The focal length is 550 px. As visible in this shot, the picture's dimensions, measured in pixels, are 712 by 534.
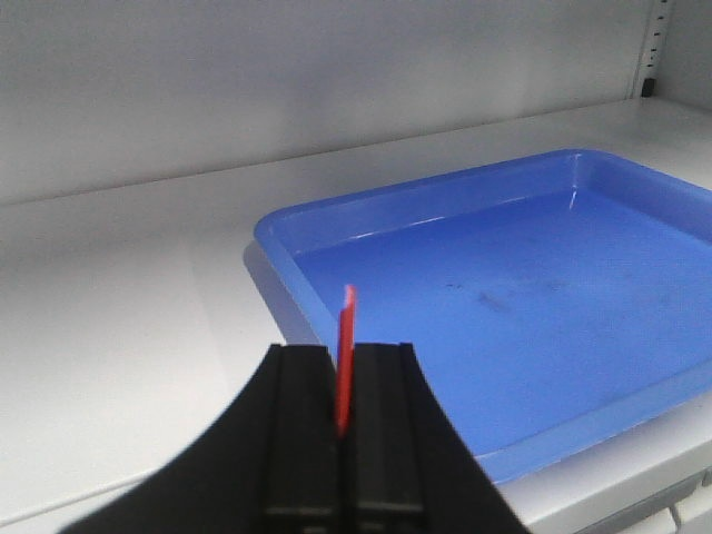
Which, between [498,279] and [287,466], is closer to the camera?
[287,466]

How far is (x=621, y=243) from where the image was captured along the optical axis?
0.41m

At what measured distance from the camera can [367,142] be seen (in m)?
0.63

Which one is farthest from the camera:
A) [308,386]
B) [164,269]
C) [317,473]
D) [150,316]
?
[164,269]

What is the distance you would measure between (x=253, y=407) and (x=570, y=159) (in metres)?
0.47

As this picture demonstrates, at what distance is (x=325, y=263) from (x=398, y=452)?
12.16 inches

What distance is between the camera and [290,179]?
54.4 cm

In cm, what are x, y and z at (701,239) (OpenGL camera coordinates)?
(26.3, 0.1, -40.6)

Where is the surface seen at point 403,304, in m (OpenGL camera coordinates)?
(0.038, -0.040, -0.345)

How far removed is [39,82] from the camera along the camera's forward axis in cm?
47.6

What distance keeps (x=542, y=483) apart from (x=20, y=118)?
488mm

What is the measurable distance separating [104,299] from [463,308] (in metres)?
0.24

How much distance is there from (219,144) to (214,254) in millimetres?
185

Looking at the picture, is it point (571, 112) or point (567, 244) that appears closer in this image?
point (567, 244)

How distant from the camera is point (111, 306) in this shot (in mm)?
364

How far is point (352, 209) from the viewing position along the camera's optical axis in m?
0.42

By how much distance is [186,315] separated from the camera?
0.35 metres

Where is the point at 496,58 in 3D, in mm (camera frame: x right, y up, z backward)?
(181, 215, -648)

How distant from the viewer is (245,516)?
2.58 inches

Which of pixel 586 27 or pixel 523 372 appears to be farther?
pixel 586 27

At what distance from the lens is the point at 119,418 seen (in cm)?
27.8

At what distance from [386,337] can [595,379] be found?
11.1 cm

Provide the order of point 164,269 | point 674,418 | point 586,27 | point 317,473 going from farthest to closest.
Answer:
point 586,27 → point 164,269 → point 674,418 → point 317,473
